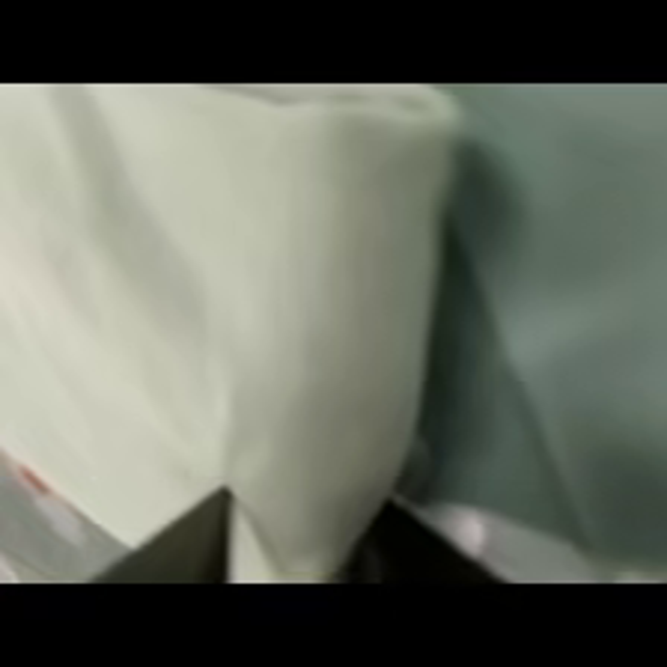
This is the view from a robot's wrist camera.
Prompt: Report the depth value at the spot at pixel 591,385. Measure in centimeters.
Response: About 11.0 cm

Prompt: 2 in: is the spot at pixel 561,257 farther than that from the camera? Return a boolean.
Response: True

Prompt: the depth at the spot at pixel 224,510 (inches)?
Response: About 6.9 in

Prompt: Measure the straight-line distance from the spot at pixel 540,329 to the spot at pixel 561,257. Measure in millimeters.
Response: About 14 mm

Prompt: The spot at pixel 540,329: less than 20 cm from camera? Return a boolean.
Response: True

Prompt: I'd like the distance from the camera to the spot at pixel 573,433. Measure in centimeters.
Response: About 11.7 cm

